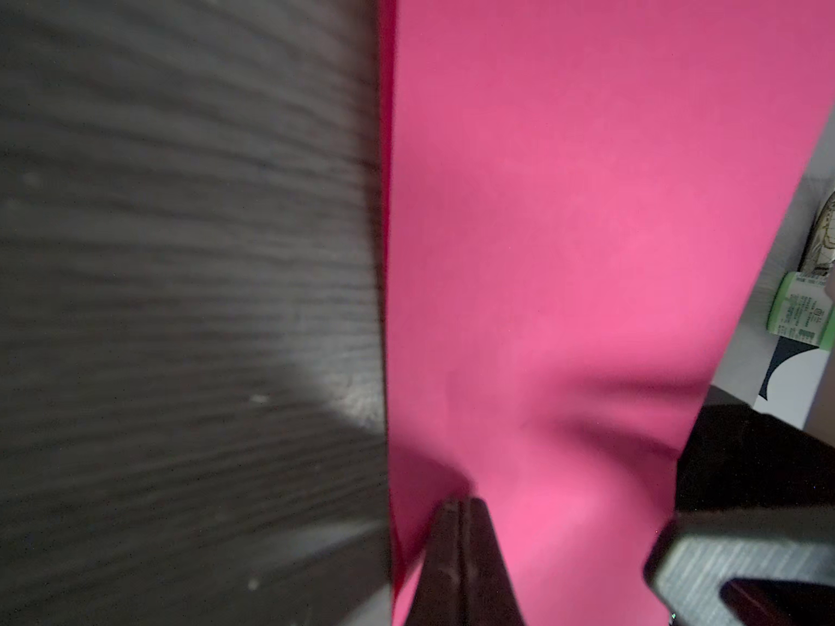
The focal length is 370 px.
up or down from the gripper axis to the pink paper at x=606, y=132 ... up
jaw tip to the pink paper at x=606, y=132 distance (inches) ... 3.6
